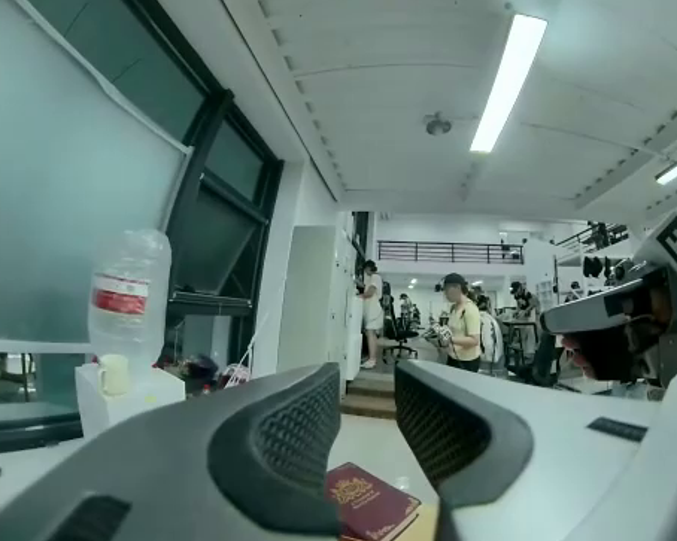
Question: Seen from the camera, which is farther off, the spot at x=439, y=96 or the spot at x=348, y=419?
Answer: the spot at x=348, y=419

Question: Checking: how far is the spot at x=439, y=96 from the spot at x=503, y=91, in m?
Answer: 0.60m

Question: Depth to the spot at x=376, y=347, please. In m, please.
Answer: 3.17m

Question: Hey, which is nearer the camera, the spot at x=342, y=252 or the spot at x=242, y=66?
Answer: the spot at x=242, y=66

